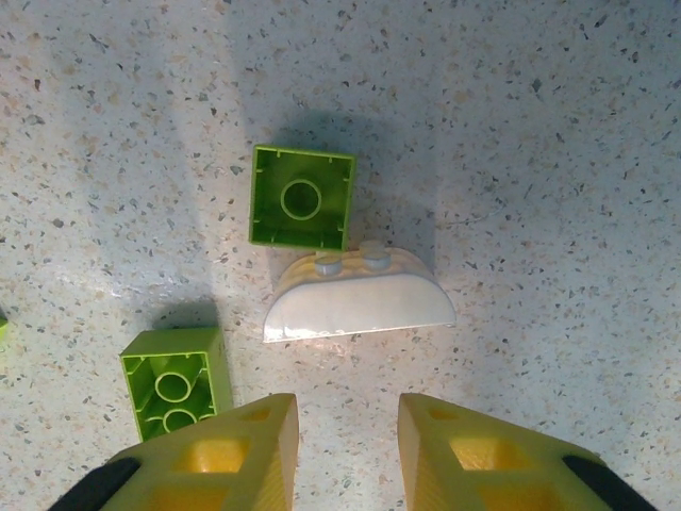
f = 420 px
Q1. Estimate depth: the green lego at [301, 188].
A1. 13.8 centimetres

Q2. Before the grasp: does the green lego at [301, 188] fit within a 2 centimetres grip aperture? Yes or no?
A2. No

